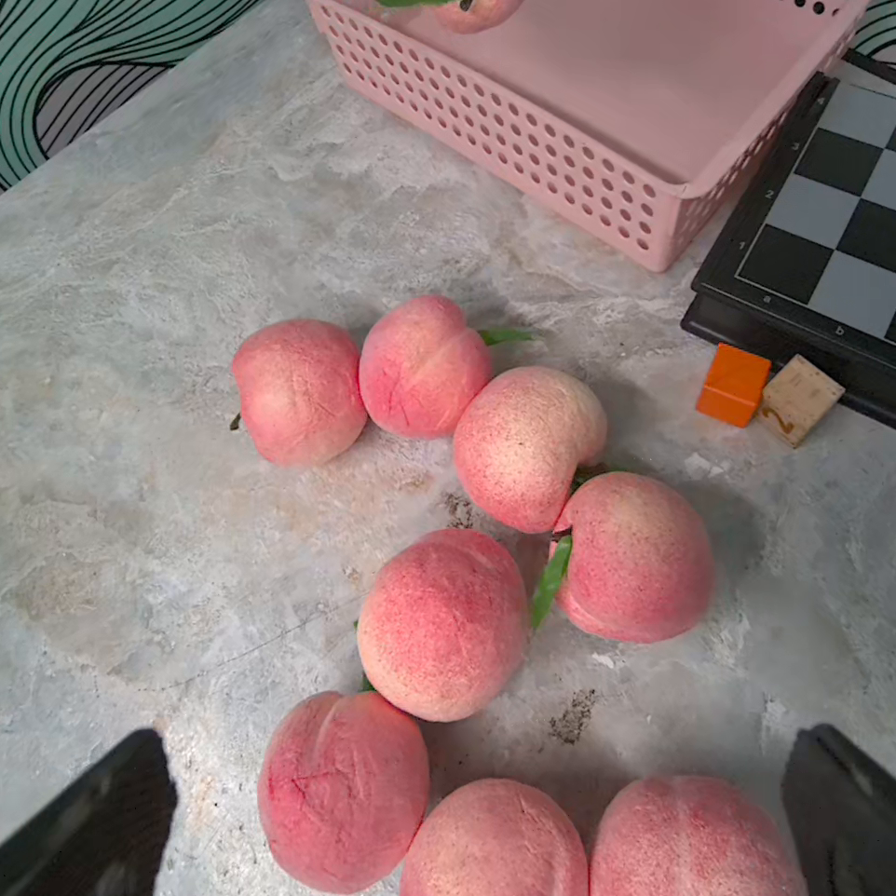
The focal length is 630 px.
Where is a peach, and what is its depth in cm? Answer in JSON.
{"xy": [496, 862], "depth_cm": 23.3}
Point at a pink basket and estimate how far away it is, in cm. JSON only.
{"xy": [621, 101], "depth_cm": 45.5}
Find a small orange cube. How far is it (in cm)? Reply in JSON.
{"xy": [739, 373], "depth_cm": 34.0}
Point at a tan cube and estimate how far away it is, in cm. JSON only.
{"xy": [801, 392], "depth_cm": 33.1}
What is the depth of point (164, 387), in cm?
42.2
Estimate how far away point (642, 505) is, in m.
0.276
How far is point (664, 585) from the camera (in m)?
0.266
